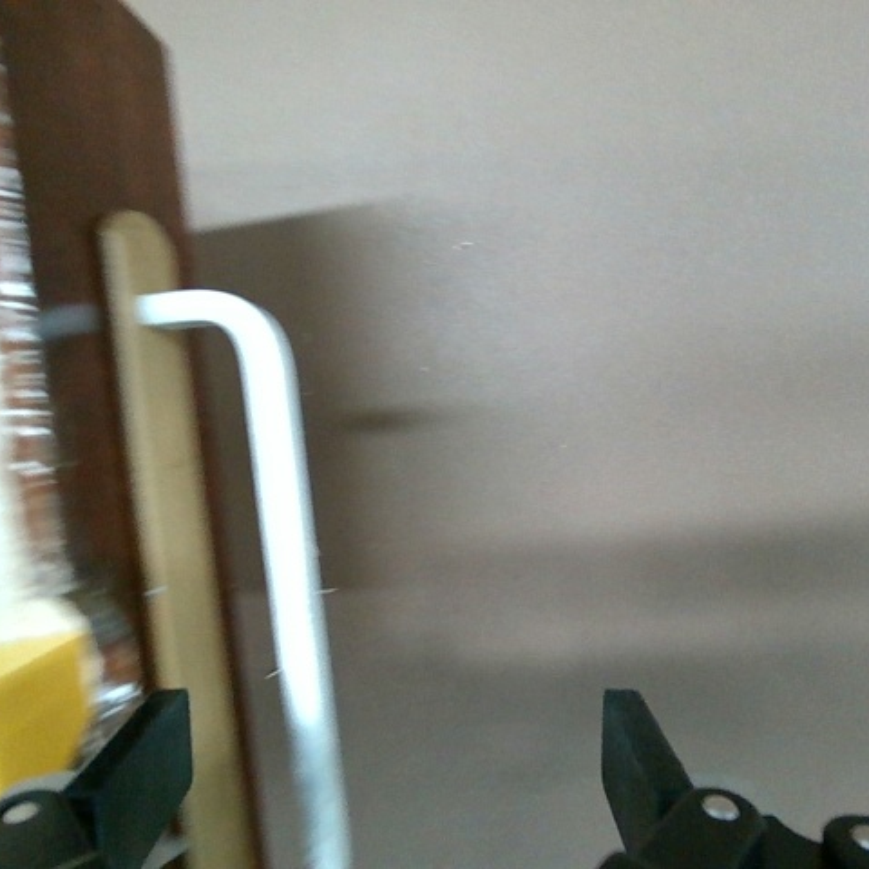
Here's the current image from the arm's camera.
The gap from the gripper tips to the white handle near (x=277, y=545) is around 5 cm.
